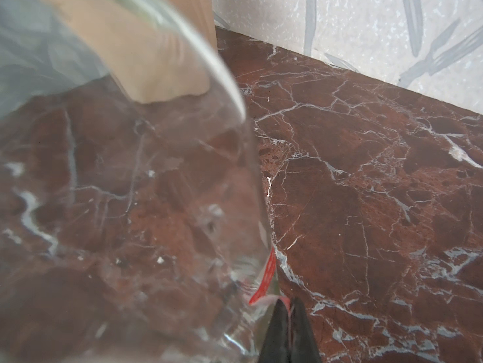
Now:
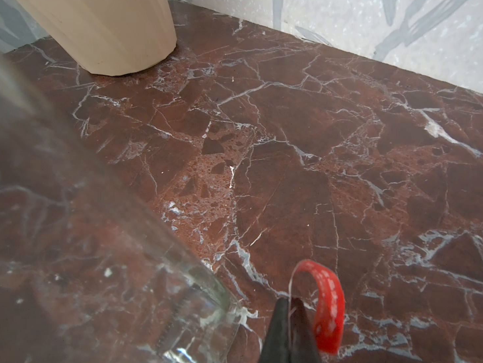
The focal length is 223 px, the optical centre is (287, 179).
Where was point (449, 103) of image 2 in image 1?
[472, 130]
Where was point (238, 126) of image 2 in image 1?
[274, 142]
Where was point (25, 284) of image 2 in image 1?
[93, 267]
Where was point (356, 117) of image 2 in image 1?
[383, 139]
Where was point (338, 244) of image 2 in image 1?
[368, 253]
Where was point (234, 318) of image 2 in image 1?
hidden
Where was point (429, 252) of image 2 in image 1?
[454, 267]
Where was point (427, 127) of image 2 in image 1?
[451, 151]
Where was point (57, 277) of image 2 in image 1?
[118, 260]
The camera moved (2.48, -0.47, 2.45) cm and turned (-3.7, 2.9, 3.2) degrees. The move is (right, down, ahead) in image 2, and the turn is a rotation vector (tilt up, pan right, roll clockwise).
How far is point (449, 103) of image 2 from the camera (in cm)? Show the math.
In image 1: (472, 130)
Lens distortion: small
Without the rotation = (472, 130) rotated by (3.7, -2.9, -3.2) degrees = (453, 107)
Parallax in x = 453 - 449 = 4 px, too small to triangulate
Estimated depth ≈ 29.6 cm
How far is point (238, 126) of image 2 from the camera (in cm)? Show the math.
In image 1: (274, 142)
Lens distortion: small
Without the rotation = (274, 142) rotated by (3.7, -2.9, -3.2) degrees = (260, 128)
Parallax in x = 260 - 238 = 22 px
Pixels from centre = 260 - 287 = -27 px
Depth = (focal length · move right - pixels from centre · move ahead) / parallax = (223 · 2.48 - (-27) · 2.45) / 22 = (553.04 - (-66.15)) / 22 = 619.19 / 22 = 28.1 cm
